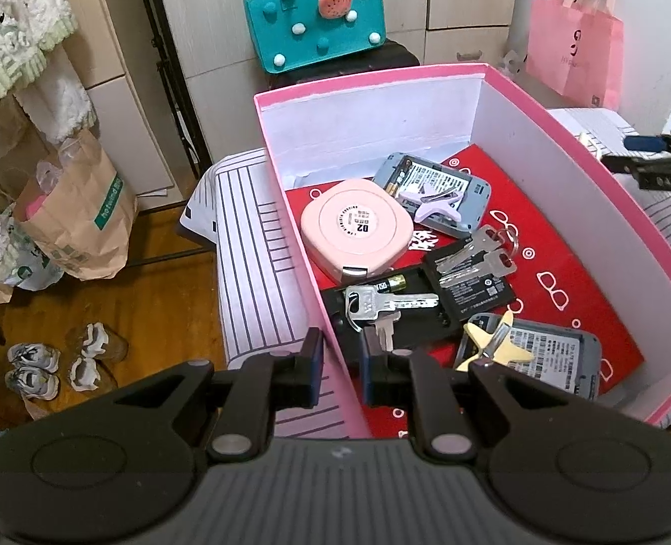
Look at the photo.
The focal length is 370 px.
Input: Which one is deeper in the image, pixel (171, 155) or pixel (117, 102)?
Output: Pixel (171, 155) is deeper.
Input: Guess how far pixel (368, 276) is from the lens.
Output: Looks like 0.261m.
Input: Could you work out the distance between pixel (368, 276) and pixel (117, 102)?
Output: Just about 1.058m.
